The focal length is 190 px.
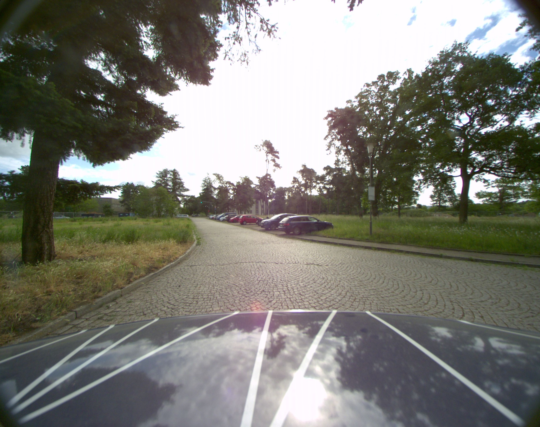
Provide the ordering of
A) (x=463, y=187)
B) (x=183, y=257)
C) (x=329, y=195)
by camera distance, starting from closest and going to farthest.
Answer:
(x=183, y=257)
(x=463, y=187)
(x=329, y=195)

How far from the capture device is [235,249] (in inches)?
350

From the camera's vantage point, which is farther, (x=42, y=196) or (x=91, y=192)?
(x=91, y=192)

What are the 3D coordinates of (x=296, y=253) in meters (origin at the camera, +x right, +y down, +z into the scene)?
(1.06, 1.55, 7.78)

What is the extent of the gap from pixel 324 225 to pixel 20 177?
1464 centimetres

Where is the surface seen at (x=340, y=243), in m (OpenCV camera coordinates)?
(3.86, 1.53, 10.58)

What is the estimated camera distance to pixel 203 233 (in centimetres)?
1683

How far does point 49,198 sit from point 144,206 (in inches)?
2355

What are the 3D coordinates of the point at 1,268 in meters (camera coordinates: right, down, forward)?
(-6.03, 1.18, 4.25)

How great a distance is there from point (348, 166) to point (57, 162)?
31852mm

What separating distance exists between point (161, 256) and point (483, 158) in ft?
90.3

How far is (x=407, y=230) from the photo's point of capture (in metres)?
10.4

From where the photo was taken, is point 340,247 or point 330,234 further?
point 330,234

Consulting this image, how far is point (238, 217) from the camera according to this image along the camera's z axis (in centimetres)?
3545

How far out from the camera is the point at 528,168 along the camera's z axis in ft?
52.0

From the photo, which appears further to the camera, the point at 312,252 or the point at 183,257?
the point at 312,252

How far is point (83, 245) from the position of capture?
320 inches

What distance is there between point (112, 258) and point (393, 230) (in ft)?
42.9

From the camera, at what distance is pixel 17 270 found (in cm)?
412

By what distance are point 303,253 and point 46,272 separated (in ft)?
23.5

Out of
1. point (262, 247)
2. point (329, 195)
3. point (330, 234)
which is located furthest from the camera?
point (329, 195)

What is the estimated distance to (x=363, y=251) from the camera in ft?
28.8

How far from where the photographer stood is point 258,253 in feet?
25.9
